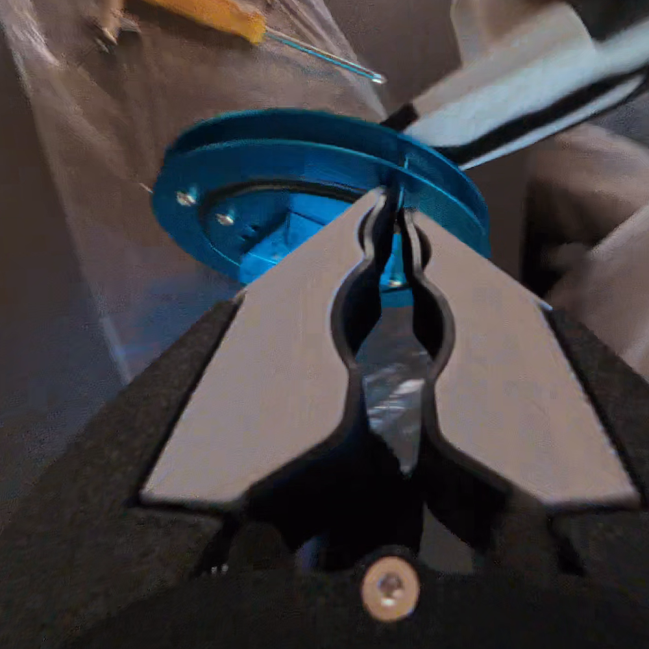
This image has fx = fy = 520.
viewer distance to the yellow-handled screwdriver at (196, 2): 0.268 m
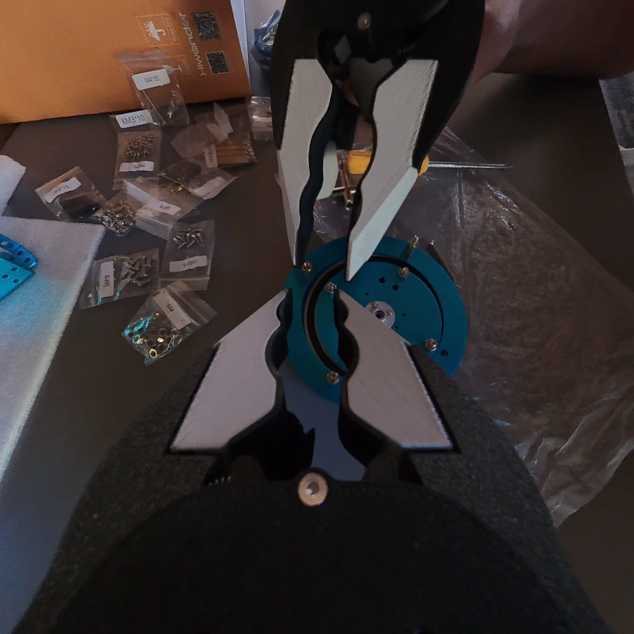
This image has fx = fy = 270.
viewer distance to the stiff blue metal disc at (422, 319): 0.170 m
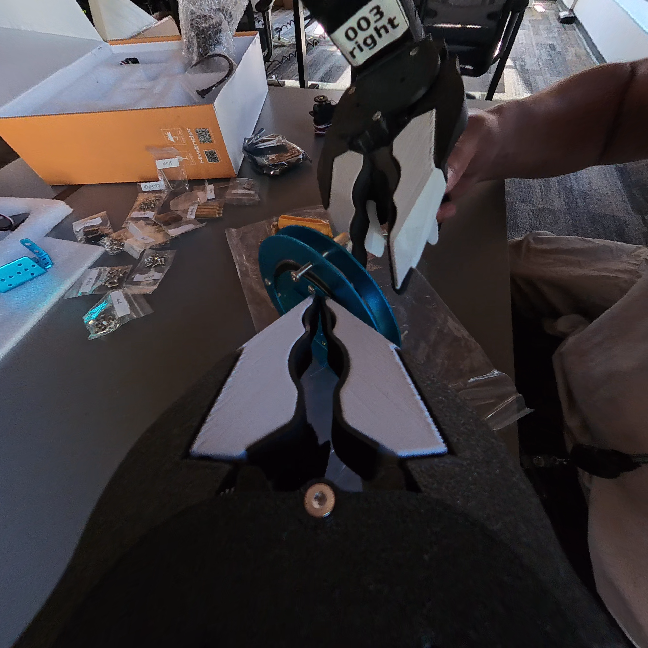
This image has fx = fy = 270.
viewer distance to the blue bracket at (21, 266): 0.280 m
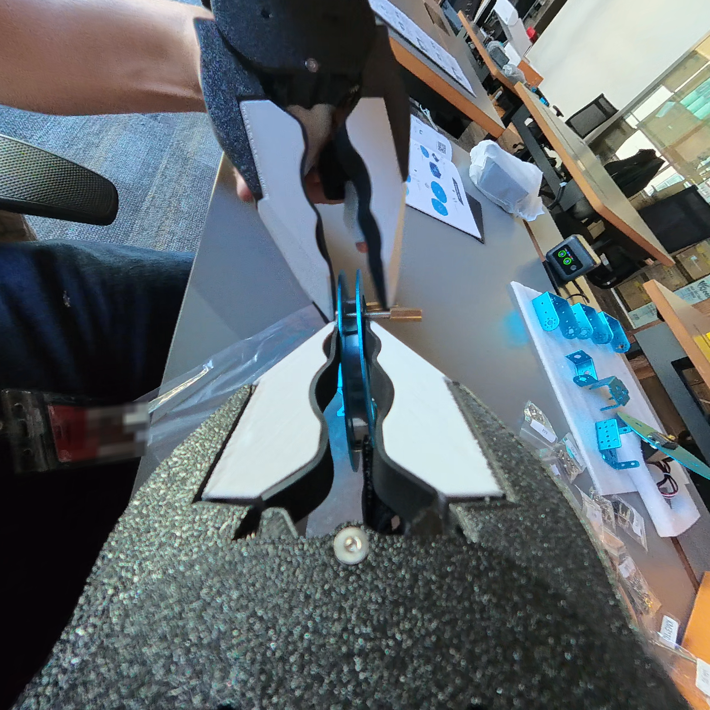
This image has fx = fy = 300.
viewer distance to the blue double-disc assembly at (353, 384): 0.128 m
